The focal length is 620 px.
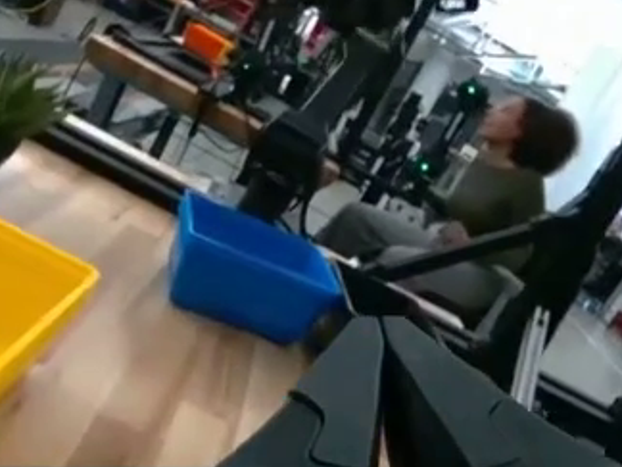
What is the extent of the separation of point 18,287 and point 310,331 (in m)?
0.31

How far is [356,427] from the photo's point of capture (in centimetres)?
6.5

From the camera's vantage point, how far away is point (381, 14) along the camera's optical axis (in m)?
0.54

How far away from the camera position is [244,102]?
6.069ft

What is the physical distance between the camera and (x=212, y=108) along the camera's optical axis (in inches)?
67.44

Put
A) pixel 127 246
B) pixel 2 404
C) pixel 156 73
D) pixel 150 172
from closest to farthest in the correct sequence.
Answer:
1. pixel 2 404
2. pixel 127 246
3. pixel 150 172
4. pixel 156 73

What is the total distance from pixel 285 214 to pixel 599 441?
0.52 m

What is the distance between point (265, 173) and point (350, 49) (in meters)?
0.20

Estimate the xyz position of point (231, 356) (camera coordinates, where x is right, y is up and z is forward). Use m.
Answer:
(-0.065, -0.101, 0.511)

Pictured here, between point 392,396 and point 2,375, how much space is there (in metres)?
0.25

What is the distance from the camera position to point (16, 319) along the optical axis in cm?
38.5

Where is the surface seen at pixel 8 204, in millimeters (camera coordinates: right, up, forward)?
(-267, 25, 556)

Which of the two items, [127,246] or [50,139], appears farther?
[50,139]

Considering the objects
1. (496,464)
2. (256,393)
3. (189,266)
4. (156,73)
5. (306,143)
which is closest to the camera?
(496,464)

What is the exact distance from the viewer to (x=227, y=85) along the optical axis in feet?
6.08

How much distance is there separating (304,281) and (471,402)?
47.8cm

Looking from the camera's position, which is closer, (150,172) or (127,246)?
(127,246)

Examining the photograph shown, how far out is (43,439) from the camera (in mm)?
336

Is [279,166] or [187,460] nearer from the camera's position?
[187,460]

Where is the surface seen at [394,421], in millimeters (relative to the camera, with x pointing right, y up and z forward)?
(12, -26, 87)

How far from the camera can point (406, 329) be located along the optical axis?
0.318ft

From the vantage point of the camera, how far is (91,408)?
0.38 metres

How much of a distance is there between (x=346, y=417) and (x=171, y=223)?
66.6cm
